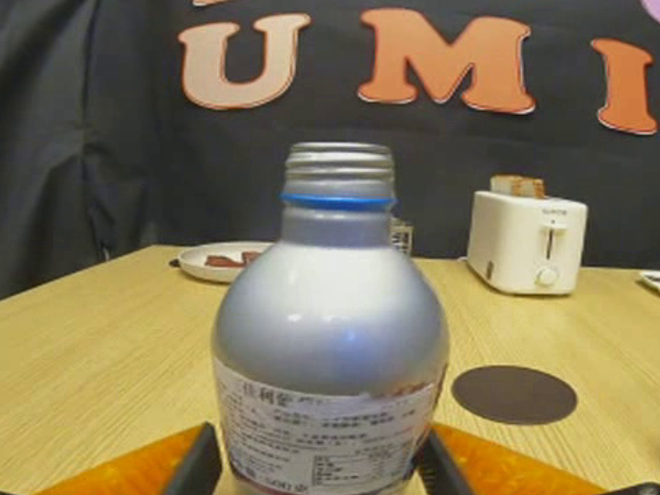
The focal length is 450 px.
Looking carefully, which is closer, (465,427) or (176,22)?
(465,427)

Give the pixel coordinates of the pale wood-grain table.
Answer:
(34,385)

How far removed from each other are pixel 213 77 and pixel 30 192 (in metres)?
0.508

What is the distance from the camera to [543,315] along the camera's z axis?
49.1 cm

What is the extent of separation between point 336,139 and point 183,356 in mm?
645

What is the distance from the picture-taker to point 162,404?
0.278 meters

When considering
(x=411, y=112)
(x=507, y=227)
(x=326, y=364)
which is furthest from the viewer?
(x=411, y=112)

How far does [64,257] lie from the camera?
921 millimetres

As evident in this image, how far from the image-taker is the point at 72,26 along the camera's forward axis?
834 millimetres

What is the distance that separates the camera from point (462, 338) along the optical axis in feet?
1.408

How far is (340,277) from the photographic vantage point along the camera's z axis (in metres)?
0.115

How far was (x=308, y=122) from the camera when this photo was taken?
2.909ft

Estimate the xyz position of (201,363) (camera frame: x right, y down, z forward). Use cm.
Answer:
(-10.7, 11.0, 35.1)

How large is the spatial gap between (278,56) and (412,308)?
90.6 cm

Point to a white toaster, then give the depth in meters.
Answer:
[527, 242], 0.545 meters

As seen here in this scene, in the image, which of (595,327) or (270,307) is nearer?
(270,307)

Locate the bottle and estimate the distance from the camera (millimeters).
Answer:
(330, 356), 107 millimeters

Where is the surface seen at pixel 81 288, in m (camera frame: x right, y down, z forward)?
(-0.355, 0.062, 0.567)

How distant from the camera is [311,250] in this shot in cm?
11.9

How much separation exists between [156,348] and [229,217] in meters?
0.623
